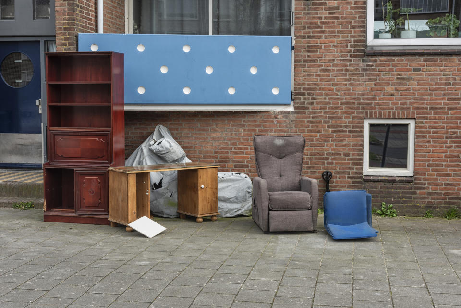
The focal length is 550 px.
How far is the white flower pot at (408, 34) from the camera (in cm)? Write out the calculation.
Edges: (400, 34), (416, 34)
True size ≈ 21.5 cm
Size in pixels = 416 - 400 = 16 px
Distance = focal length * true size / size in pixels = 550 * 21.5 / 16 = 739.1 cm
